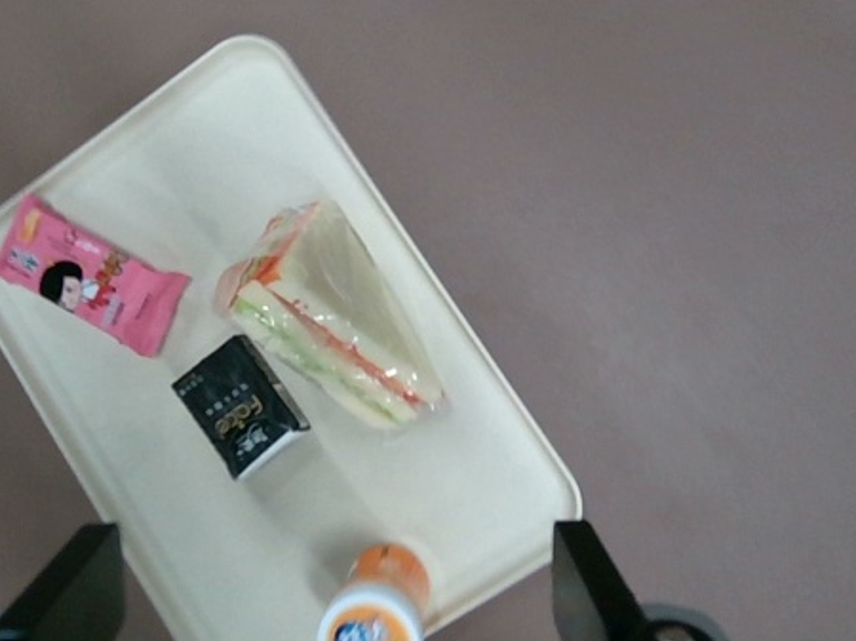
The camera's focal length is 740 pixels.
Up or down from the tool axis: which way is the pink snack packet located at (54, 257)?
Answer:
up
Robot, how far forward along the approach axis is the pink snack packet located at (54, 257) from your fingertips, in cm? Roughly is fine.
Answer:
30
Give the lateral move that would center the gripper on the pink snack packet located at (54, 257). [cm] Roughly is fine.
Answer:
left by 20
